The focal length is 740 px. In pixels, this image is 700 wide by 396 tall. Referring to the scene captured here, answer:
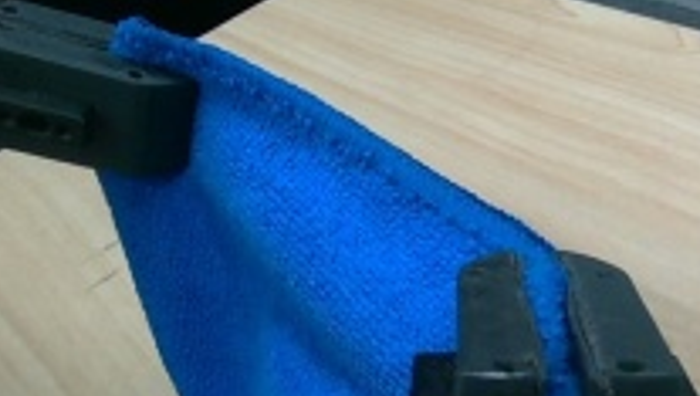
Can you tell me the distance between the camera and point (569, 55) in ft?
1.283

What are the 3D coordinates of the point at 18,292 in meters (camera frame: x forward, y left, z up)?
(0.367, 0.151, -0.045)

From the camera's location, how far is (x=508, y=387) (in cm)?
7.1

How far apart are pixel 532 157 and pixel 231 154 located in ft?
0.694

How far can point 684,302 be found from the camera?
249mm

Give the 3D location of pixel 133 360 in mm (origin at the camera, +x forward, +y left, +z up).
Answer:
(310, 86, -66)

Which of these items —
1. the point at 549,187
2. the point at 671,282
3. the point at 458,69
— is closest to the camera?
the point at 671,282

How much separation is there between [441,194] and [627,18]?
1.127ft

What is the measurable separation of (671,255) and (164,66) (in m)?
0.199

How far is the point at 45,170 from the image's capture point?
17.61 inches

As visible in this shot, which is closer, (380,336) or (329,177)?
(380,336)

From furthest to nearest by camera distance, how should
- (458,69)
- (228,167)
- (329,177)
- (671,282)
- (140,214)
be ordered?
(458,69)
(671,282)
(140,214)
(228,167)
(329,177)

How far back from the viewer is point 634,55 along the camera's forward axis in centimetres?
37.5

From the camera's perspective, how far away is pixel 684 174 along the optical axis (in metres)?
0.298

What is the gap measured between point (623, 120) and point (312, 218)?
0.250 m

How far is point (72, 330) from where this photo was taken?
1.102 ft

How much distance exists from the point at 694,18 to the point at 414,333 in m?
1.550

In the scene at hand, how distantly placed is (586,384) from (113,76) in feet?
0.367

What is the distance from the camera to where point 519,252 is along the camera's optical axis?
10.0 cm

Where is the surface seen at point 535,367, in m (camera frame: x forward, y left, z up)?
(0.072, -0.019, -0.017)

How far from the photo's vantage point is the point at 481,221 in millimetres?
105

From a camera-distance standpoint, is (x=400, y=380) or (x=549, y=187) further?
(x=549, y=187)
